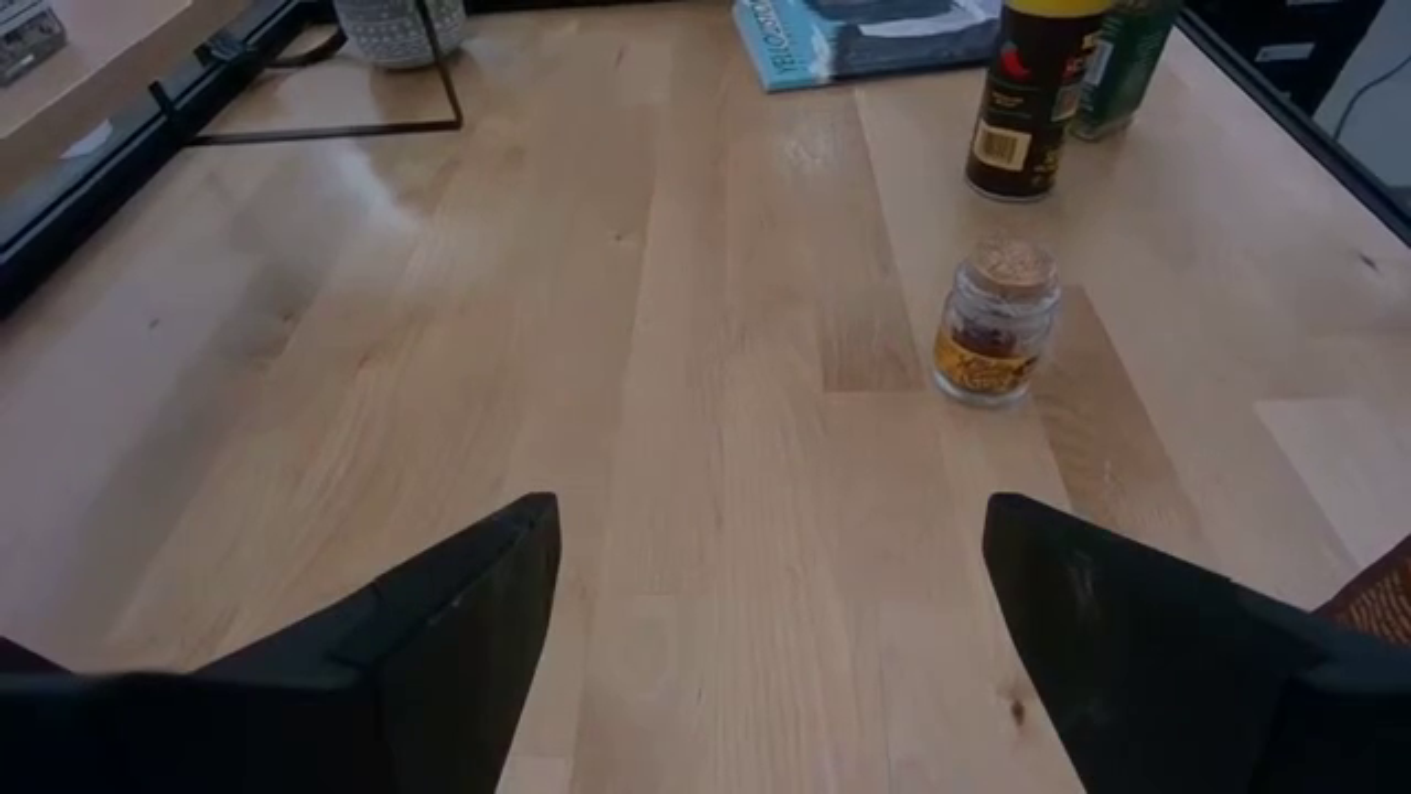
Q1. How wide is the lid at <1010, 265> from the gripper's point of view? Use centimeters. Roughly is fine.
A1. 3 cm

